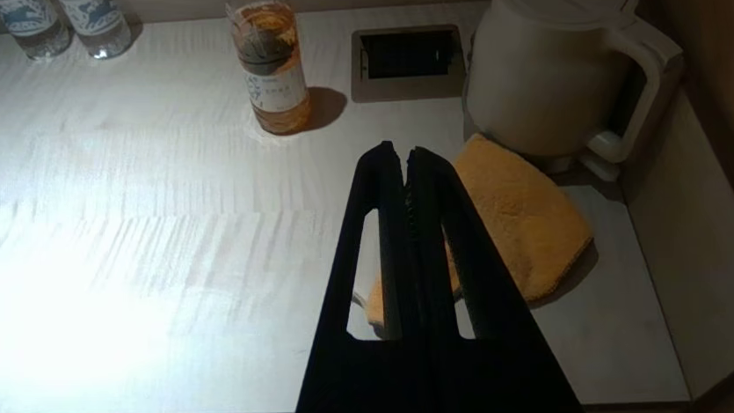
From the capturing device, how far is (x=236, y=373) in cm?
48.4

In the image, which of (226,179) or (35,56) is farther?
(35,56)

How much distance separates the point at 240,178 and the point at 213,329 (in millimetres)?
167

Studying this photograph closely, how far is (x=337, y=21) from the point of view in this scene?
0.736 m

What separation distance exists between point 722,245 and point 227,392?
1.283 ft

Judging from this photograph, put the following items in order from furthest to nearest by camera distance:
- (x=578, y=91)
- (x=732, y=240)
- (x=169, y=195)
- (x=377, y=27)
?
(x=377, y=27), (x=169, y=195), (x=578, y=91), (x=732, y=240)

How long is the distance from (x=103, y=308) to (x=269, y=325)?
160mm

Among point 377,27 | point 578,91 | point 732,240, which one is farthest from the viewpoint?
point 377,27

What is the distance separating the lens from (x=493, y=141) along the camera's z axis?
1.790 feet

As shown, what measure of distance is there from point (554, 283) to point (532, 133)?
0.438 feet

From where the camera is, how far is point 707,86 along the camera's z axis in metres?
0.420

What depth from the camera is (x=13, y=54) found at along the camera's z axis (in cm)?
75.1

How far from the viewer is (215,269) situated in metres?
0.542

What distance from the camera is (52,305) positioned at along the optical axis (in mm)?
533

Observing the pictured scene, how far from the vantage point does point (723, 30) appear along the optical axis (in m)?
0.397

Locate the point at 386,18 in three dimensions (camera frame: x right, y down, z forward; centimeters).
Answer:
(2.4, -24.4, 73.1)

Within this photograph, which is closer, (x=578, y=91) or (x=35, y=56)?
(x=578, y=91)

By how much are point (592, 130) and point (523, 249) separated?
0.123 metres

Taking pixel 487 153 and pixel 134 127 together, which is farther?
pixel 134 127

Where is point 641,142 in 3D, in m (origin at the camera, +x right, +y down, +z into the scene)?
(0.226, -0.053, 0.470)

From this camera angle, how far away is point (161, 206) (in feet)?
1.931

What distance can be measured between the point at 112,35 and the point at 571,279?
0.612 m

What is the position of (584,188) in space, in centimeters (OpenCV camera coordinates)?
(21.2, -1.8, 55.9)
